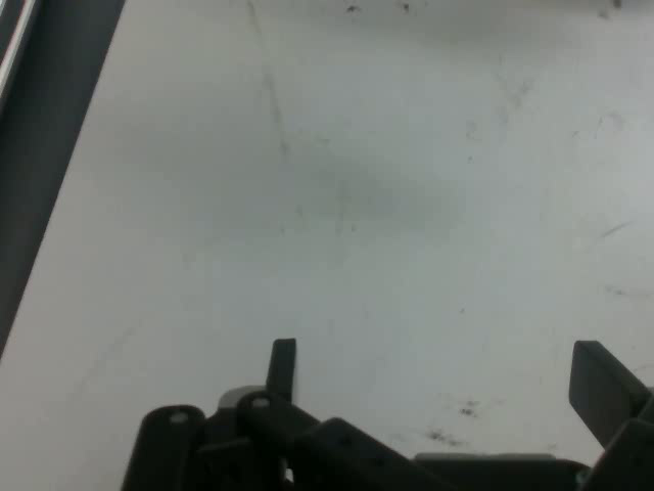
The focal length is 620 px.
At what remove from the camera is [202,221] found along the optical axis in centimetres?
39.9

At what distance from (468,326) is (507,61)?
0.558ft

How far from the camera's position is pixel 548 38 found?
39.5 centimetres

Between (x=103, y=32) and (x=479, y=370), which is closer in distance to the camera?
(x=479, y=370)

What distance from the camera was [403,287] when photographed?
37.5 cm

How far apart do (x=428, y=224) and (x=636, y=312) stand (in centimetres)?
12.7

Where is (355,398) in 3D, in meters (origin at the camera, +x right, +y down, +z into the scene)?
(0.016, 0.091, 0.366)

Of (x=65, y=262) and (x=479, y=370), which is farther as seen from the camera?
(x=65, y=262)

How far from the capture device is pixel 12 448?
15.19 inches

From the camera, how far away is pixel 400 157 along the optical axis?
391 mm

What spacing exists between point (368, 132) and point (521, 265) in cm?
12.6

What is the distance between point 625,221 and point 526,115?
0.087 meters

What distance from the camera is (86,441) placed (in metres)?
0.381

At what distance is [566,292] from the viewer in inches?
14.34

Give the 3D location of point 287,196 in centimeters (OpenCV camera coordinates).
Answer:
(-2.6, -3.1, 39.5)

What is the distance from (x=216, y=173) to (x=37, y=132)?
0.122 metres

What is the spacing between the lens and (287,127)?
0.404 metres

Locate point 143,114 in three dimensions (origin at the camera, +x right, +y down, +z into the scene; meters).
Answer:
(-0.124, -0.088, 0.418)

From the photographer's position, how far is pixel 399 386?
0.364m

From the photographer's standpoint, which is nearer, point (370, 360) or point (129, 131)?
point (370, 360)

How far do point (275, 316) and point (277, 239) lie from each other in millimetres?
48
